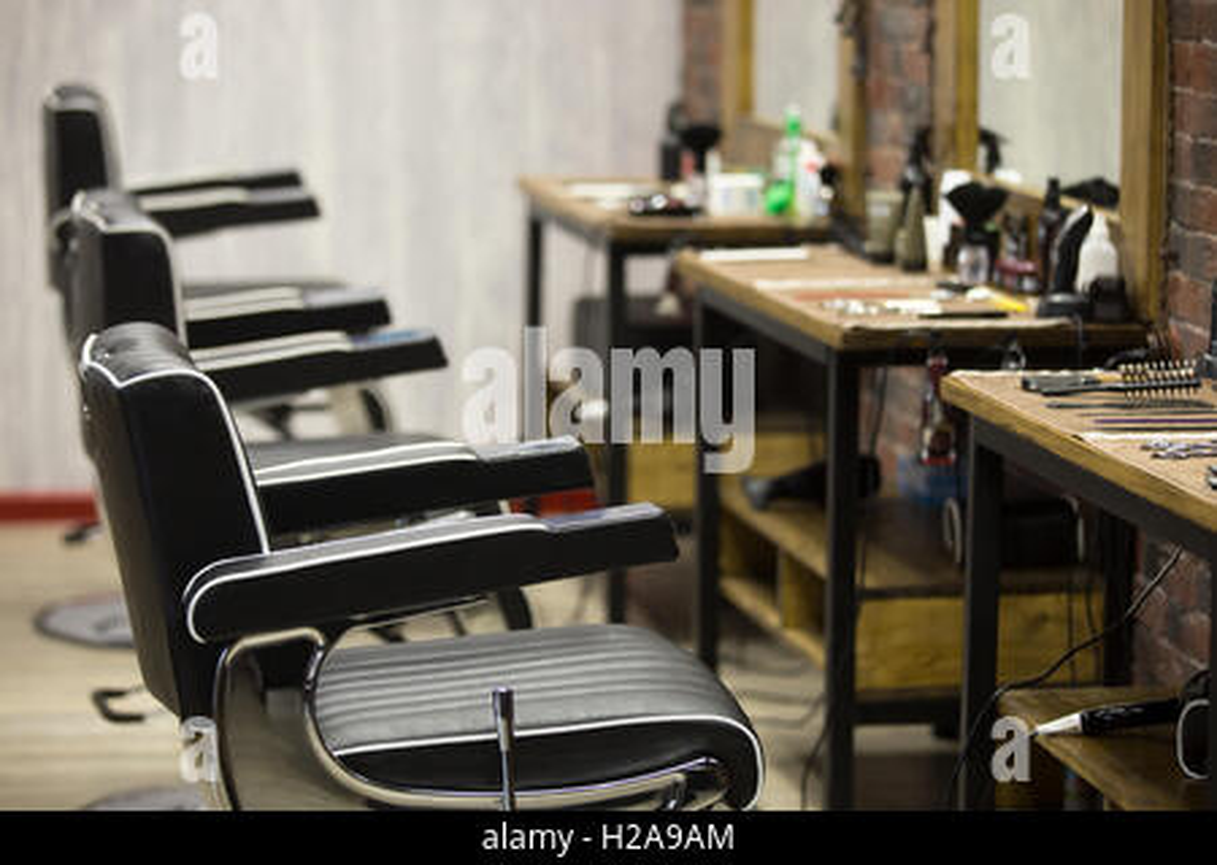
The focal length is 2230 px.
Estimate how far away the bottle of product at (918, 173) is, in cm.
423.4
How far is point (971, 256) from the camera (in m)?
3.852
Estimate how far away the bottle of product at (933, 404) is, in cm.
351.2
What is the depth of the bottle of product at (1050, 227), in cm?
365.4
